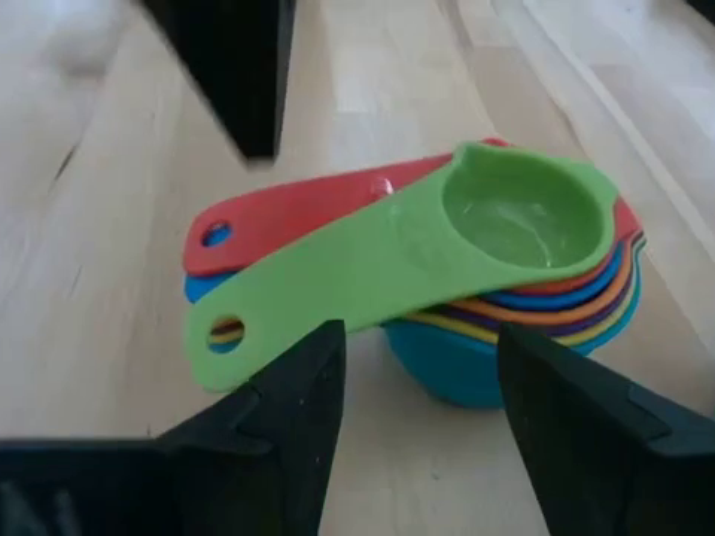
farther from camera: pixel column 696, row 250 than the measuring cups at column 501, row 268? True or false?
true

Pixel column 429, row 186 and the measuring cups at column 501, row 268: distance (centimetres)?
3.5

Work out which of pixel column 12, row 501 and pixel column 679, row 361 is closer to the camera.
pixel column 12, row 501

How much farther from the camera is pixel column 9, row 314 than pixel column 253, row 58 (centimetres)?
6.7

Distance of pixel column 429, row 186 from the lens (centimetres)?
14.9

